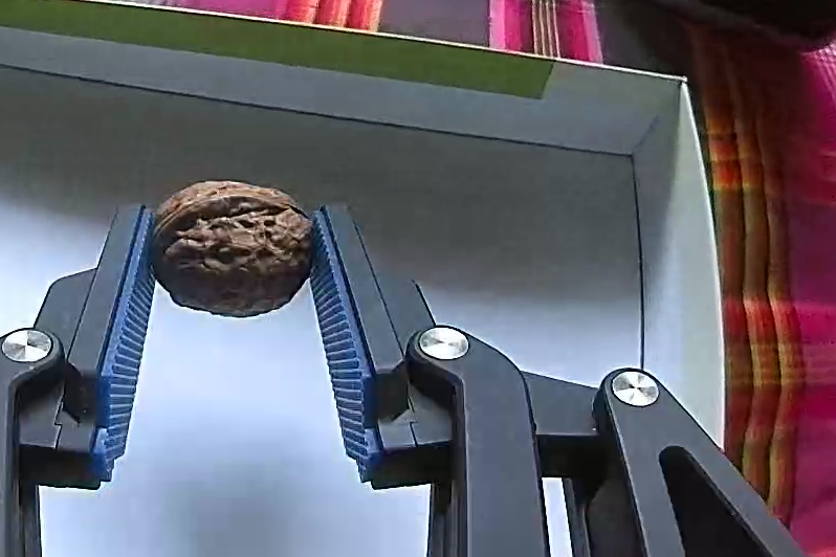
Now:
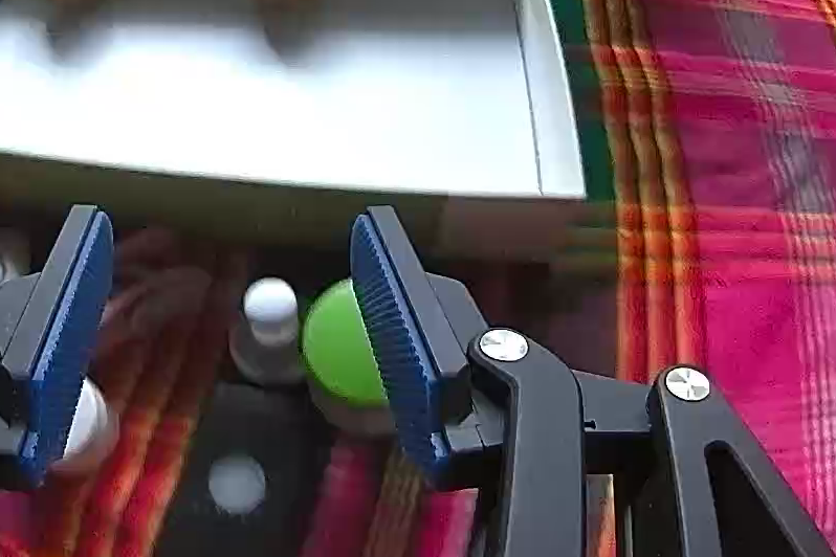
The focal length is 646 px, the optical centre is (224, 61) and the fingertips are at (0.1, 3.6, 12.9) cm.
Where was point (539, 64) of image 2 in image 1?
[672, 341]
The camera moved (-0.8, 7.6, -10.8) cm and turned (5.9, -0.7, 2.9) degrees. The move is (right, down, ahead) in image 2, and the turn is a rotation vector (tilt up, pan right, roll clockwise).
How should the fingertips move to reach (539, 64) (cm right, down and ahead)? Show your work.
In image 1: (672, 341)
Lens distortion: too large to triangulate
Depth by eye ≈ 20.2 cm
Right of the camera ≈ 10.7 cm
Down from the camera ≈ 0.1 cm
Offset = (right, down, depth) - fingertips = (10.7, 0.1, 20.2) - (0.1, 3.6, 12.9) = (10.6, -3.5, 7.3) cm
Between the fingers? no
